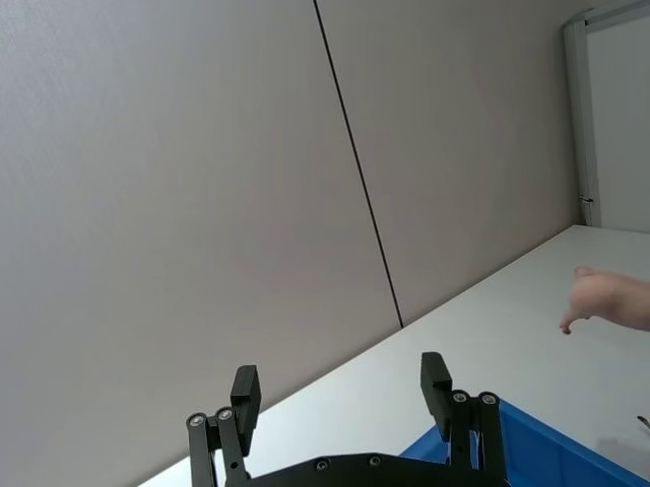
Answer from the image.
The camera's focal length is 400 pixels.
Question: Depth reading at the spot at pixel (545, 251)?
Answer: 690 millimeters

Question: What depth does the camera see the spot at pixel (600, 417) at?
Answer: 372 millimeters

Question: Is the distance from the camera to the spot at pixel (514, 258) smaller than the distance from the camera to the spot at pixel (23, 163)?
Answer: No

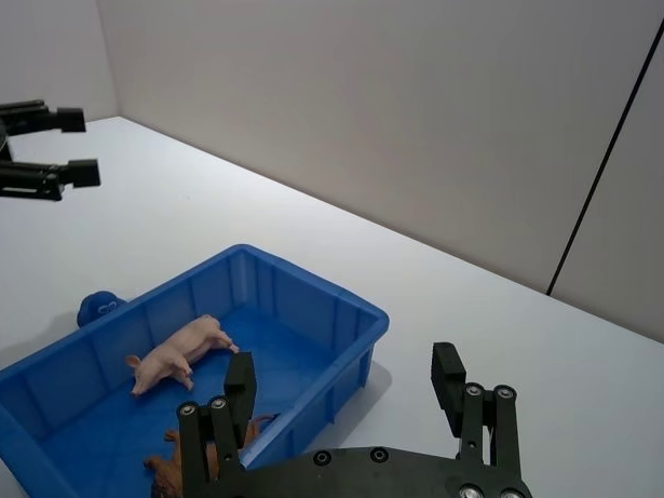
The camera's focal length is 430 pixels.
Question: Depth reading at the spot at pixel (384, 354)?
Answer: 409 millimeters

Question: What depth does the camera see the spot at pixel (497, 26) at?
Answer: 434 millimeters

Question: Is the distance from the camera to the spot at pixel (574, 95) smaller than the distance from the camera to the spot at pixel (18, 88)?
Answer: Yes

